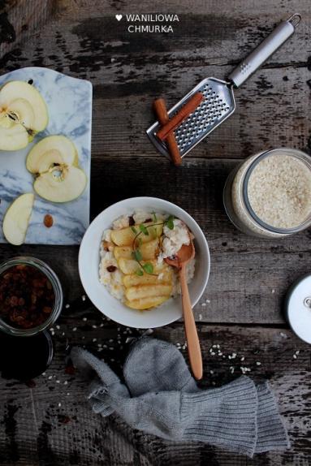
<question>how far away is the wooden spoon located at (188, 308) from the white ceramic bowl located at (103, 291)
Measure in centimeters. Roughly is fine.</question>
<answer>Roughly 10 centimeters.</answer>
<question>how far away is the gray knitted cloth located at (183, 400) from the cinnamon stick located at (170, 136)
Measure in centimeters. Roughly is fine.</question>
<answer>Roughly 31 centimeters.</answer>
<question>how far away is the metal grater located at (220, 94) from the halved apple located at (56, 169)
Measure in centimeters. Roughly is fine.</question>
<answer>Roughly 21 centimeters.</answer>
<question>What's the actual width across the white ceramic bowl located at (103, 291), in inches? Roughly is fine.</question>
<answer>Roughly 6 inches.</answer>
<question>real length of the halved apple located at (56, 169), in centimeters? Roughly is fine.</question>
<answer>Roughly 8 centimeters.</answer>
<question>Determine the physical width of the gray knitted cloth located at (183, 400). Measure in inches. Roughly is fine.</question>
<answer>Roughly 4 inches.</answer>
